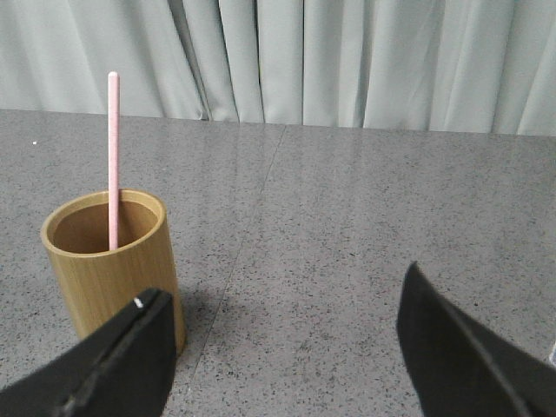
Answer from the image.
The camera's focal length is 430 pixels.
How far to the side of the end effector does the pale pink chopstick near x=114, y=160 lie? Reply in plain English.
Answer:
Looks like 0.122 m to the left.
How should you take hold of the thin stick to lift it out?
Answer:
Pinch its upper end gently and lift straight up
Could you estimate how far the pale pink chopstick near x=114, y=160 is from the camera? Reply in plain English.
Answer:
I'd estimate 0.314 m.
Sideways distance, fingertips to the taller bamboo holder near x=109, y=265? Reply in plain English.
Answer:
Around 0.110 m to the left.
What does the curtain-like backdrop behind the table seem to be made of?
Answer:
Pale fabric
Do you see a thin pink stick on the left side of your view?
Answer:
Yes, a thin pink stick is standing upright on the left.
